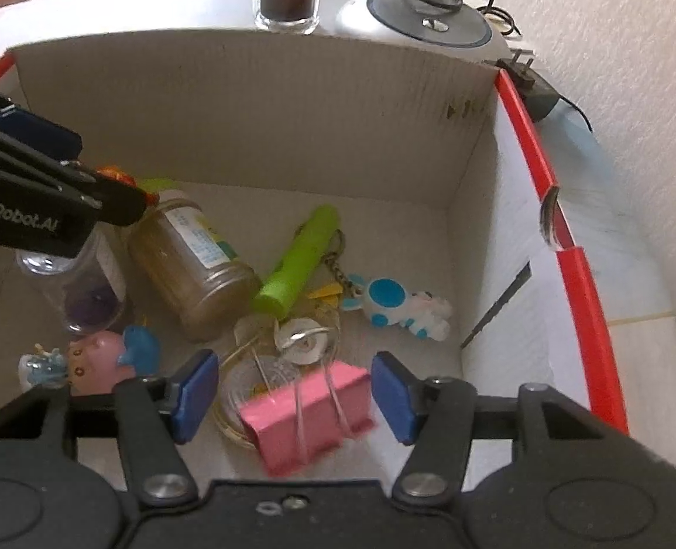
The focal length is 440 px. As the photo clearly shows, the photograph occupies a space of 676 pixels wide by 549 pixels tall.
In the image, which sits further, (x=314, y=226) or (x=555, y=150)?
(x=555, y=150)

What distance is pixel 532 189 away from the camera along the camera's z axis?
16.1 centimetres

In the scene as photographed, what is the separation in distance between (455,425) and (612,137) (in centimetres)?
45.3

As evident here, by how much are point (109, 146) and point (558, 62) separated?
0.517 metres

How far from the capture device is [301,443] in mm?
147

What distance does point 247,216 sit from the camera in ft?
0.838

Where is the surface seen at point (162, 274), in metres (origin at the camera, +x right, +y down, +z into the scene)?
(-0.079, 0.000, 0.186)

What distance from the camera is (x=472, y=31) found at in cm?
35.9

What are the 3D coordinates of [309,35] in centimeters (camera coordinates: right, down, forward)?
(-1.2, -11.5, 18.8)

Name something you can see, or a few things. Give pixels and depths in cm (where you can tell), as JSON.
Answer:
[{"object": "blue-and-white bunny charm", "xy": [400, 304], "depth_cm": 21.5}, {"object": "brown spice jar", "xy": [195, 263], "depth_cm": 18.4}, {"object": "pink pig toy", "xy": [98, 357], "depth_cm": 16.7}, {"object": "pink binder clip", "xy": [306, 421], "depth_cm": 14.6}, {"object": "small clear jar", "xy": [89, 287]}, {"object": "green tube", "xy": [300, 257], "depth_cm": 21.3}]

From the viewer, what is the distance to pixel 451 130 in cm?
22.8

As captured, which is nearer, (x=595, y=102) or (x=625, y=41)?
(x=625, y=41)

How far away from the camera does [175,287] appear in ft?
0.602

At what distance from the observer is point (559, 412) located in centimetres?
8.1

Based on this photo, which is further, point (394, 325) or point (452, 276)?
point (452, 276)

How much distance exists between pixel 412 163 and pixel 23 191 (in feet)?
0.676

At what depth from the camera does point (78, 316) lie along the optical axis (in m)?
0.168
